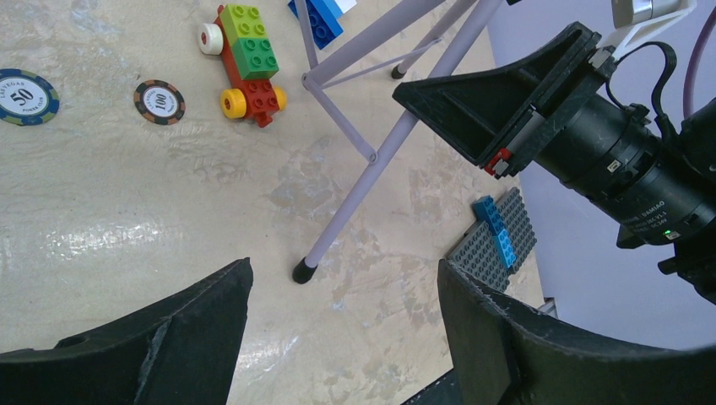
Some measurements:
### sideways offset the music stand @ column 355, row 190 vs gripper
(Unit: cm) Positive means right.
0.1

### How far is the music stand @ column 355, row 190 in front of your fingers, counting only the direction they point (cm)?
13.8

